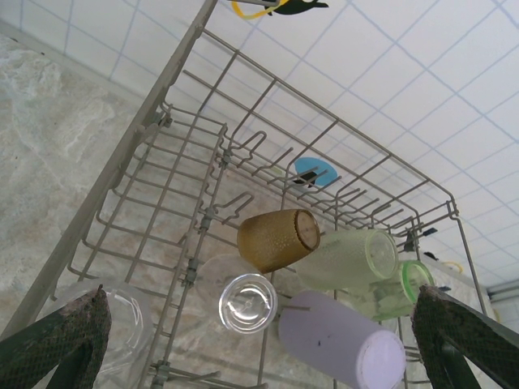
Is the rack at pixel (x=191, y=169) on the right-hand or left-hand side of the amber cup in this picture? left
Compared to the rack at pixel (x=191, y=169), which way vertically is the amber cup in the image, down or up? down
